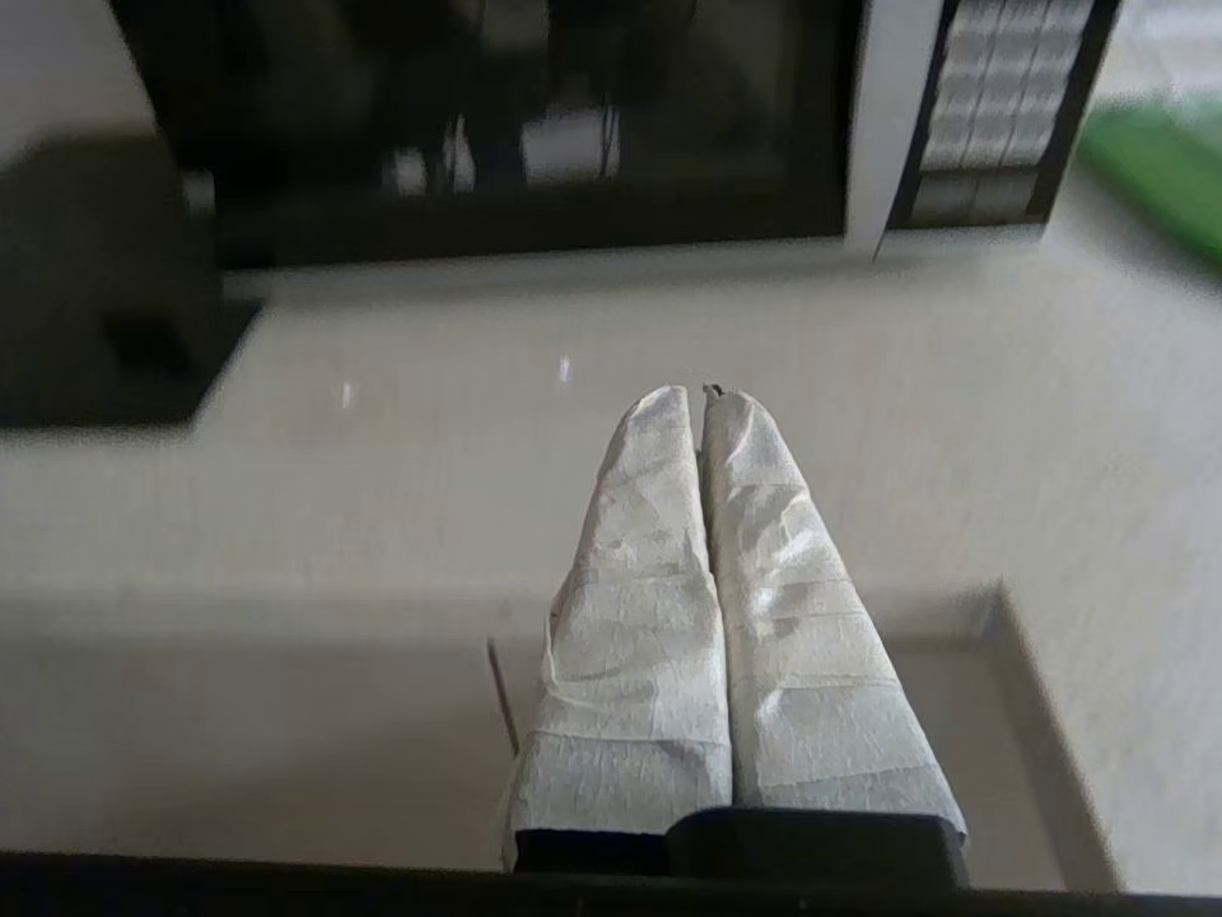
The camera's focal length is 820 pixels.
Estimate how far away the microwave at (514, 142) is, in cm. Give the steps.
True size ~ 48.4 cm
Edge pixels: (168, 142), (1072, 142)
Size in pixels = 1072 - 168 = 904 px
Depth = focal length * true size / size in pixels = 820 * 48.4 / 904 = 43.9 cm
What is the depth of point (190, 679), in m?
0.39
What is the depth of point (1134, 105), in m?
0.64
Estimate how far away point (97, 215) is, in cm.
60.7
